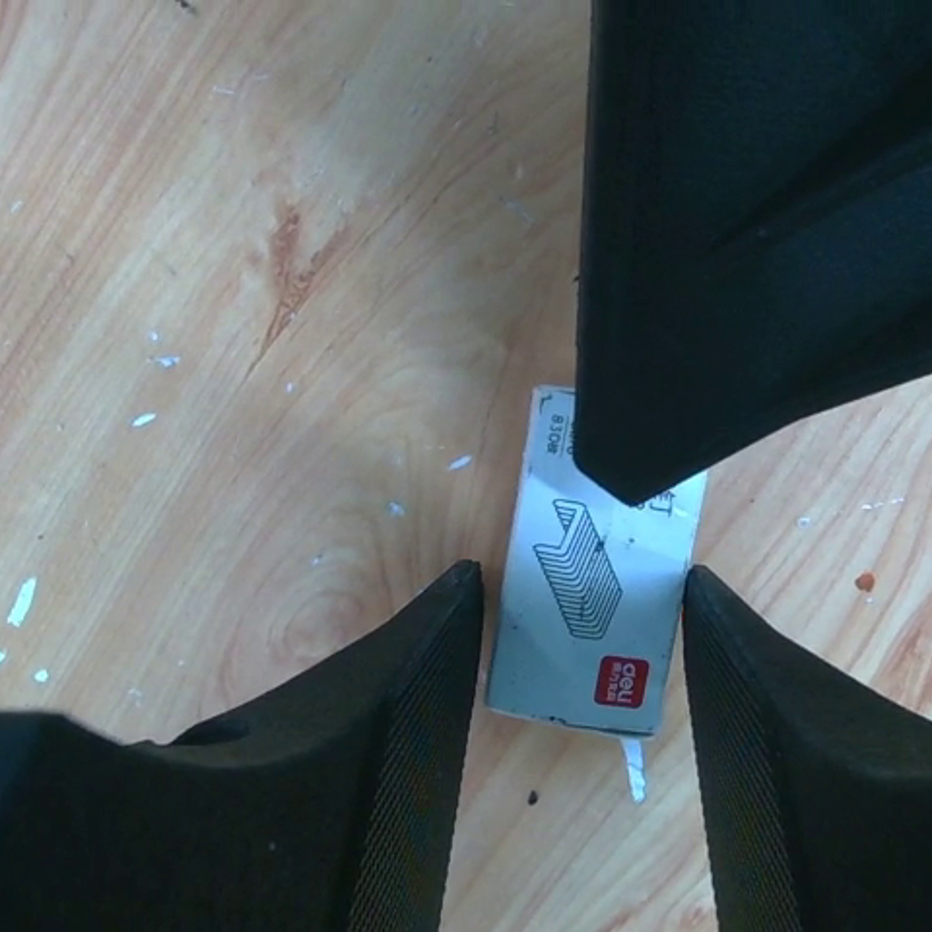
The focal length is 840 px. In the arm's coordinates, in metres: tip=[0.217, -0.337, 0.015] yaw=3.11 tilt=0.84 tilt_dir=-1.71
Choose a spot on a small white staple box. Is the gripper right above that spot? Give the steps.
Small white staple box: pixel (600, 552)
Going straight down, the gripper lands at: (579, 578)
Offset right in the picture ≈ 0.002 m
Offset up in the picture ≈ 0.006 m
Picture right, in the arm's axes = (cos(yaw), sin(yaw)) = (cos(3.11), sin(3.11)) = (-1.000, 0.032)
Picture up, in the arm's axes = (-sin(yaw), cos(yaw)) = (-0.032, -1.000)
Move = offset right × picture right + offset up × picture up = 0.002 × (-1.000, 0.032) + 0.006 × (-0.032, -1.000) = (-0.002, -0.006) m
Goal = tip + move = (0.217, -0.337) + (-0.002, -0.006) = (0.215, -0.343) m
Length of the move = √((-0.002)² + (-0.006)²) = 0.006 m
Lined up (within 0.02 m)? 0.006 < 0.02, so yes
